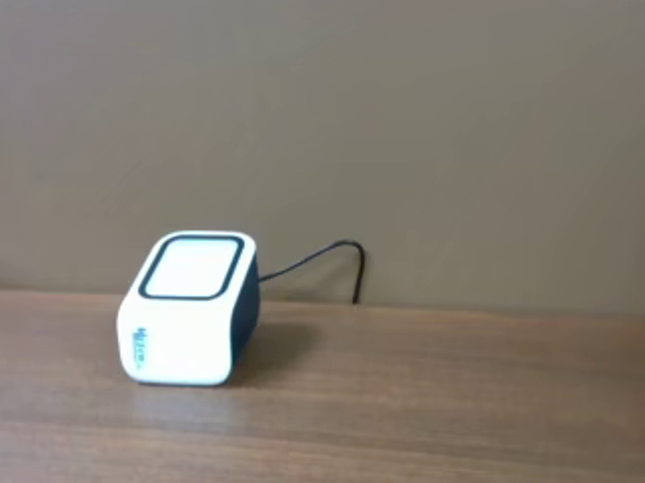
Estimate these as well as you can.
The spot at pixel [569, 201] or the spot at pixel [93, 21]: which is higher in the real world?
the spot at pixel [93, 21]
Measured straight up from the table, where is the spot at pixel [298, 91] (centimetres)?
approx. 19.7cm
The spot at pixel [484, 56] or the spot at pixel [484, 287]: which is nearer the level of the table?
the spot at pixel [484, 287]
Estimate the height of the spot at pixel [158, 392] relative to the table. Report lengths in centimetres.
approx. 0.0cm
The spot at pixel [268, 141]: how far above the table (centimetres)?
approx. 15.4cm
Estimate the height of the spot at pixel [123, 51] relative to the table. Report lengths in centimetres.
approx. 23.1cm
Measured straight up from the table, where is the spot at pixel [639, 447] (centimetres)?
approx. 0.0cm
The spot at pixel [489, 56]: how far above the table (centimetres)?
approx. 22.5cm
